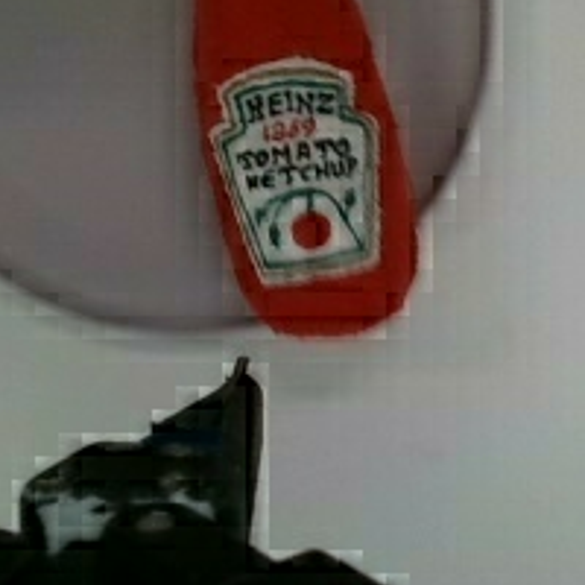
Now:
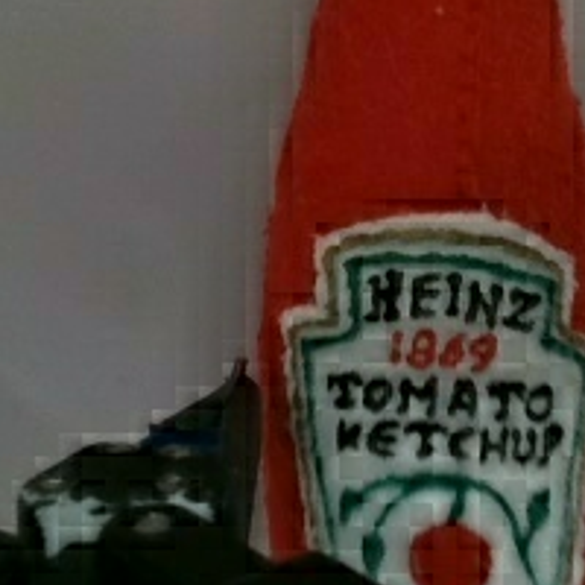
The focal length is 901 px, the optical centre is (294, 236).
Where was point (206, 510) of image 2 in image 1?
on the gripper
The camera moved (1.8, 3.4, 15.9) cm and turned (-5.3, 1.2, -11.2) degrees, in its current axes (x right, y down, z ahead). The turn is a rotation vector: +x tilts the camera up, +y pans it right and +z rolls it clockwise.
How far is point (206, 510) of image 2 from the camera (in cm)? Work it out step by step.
Same point in image 1: it moves with the camera, so can't triangulate
Depth by eye ≈ 10.6 cm
